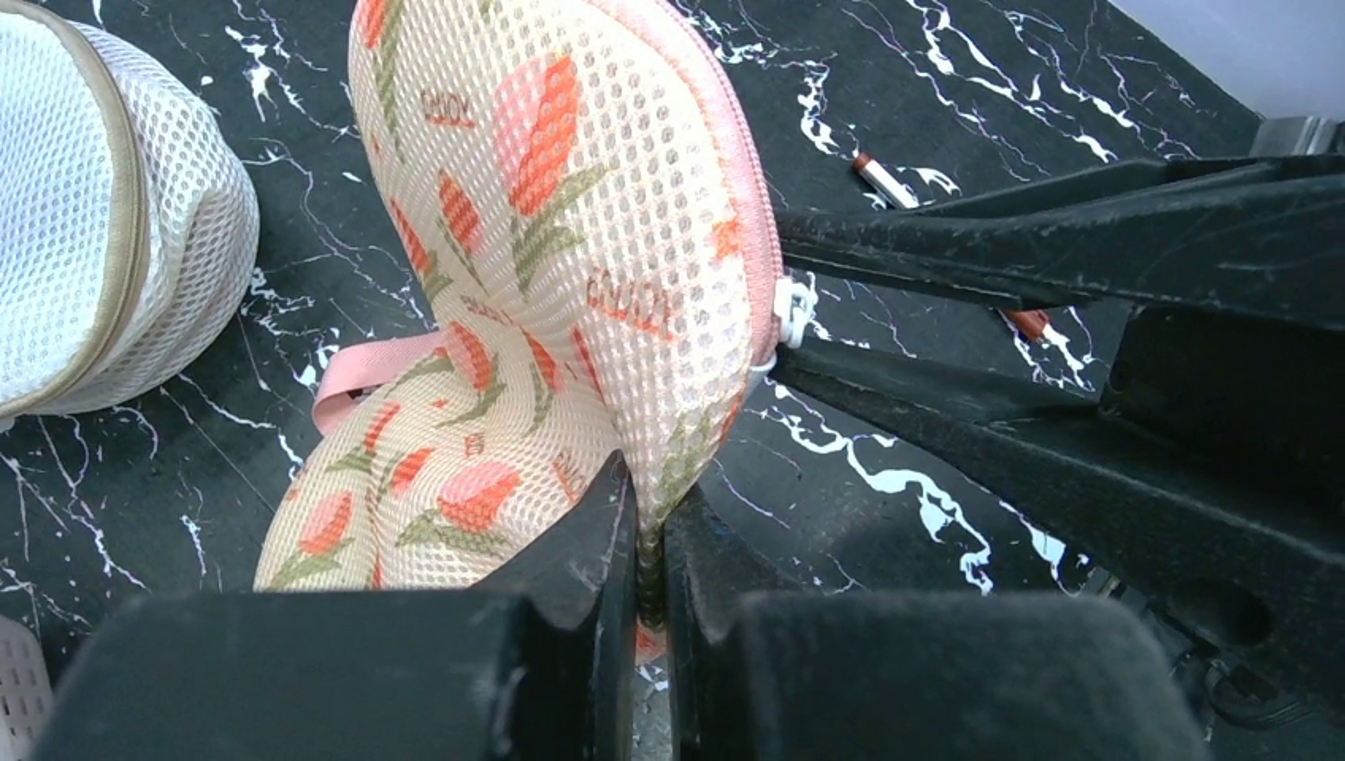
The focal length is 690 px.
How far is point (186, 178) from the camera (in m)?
0.249
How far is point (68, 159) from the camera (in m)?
0.235
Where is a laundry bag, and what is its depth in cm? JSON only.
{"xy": [127, 198], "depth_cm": 23.2}
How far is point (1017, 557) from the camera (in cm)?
33.8
